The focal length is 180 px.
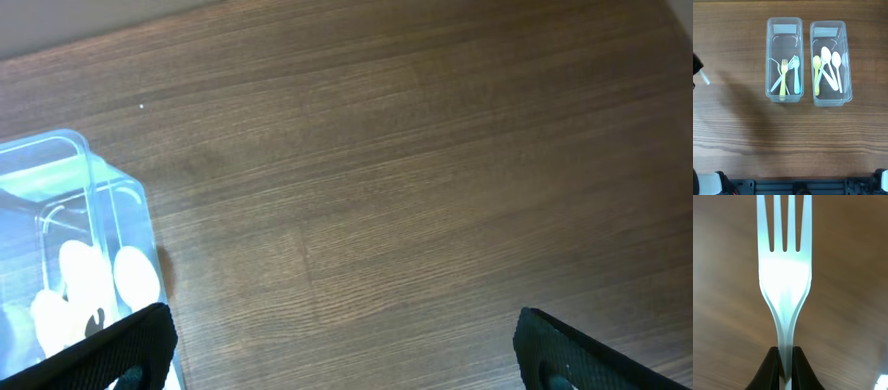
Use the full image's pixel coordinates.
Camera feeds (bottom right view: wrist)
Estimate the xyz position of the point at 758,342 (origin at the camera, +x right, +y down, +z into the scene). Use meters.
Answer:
(-0.045, 0.070, 0.246)

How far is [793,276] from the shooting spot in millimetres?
89

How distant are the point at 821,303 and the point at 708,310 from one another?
0.17m

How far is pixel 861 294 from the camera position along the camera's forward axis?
1.015 feet

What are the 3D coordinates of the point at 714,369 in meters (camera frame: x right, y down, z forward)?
(-0.099, 0.100, 0.224)

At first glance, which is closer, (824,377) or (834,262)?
(824,377)

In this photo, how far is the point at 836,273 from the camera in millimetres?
297

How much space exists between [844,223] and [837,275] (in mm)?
96

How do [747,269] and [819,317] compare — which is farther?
[819,317]

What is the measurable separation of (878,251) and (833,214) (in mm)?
111

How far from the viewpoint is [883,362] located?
310 mm

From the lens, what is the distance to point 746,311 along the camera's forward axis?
0.24 m

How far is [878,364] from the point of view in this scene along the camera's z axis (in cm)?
30.7

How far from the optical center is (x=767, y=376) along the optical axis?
62 millimetres

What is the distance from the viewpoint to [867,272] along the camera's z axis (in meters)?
0.32

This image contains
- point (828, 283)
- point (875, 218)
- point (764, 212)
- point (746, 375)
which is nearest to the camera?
point (746, 375)

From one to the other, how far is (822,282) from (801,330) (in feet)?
0.28
